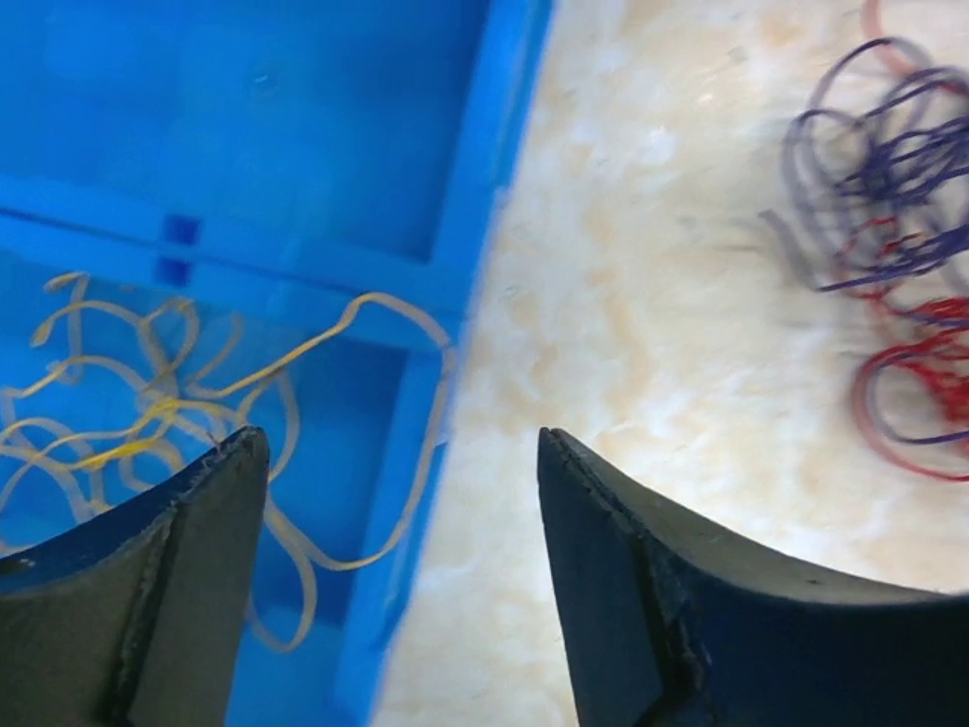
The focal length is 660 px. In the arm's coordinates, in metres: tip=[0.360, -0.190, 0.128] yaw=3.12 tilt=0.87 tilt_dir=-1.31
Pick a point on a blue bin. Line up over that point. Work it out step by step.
Blue bin: at (241, 155)
Spot straight below the gripper: (492, 401)
Gap right in the picture ≈ -0.105 m
Gap up in the picture ≈ 0.101 m
Picture right, in the arm's axes = (cos(yaw), sin(yaw)) = (cos(3.12), sin(3.12)) = (-1.000, 0.022)
Picture up, in the arm's axes = (-sin(yaw), cos(yaw)) = (-0.022, -1.000)
Move = gap right × picture right + gap up × picture up = -0.105 × (-1.000, 0.022) + 0.101 × (-0.022, -1.000) = (0.103, -0.103) m
Target = tip + move = (0.360, -0.190) + (0.103, -0.103) = (0.463, -0.293) m
Distance to move = √(0.103² + (-0.103)²) = 0.146 m
Lined up already (within 0.02 m)? 0.146 ≥ 0.02, so no
